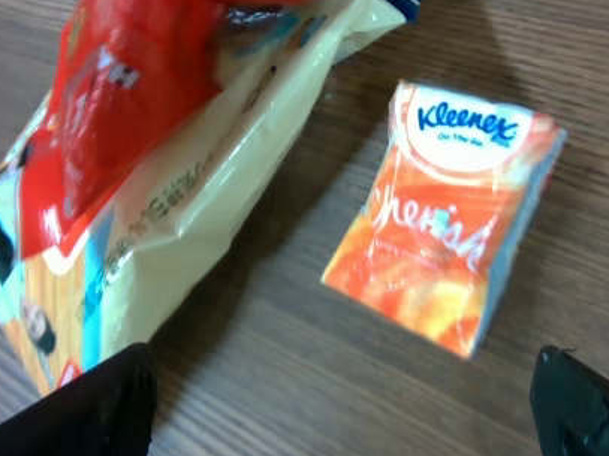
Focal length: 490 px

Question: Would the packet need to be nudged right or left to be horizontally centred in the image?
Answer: left

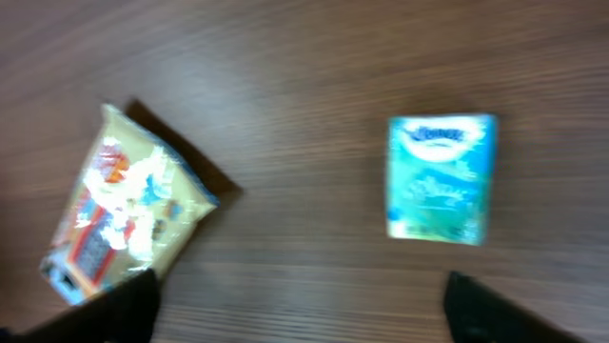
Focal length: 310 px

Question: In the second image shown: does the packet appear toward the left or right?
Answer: left

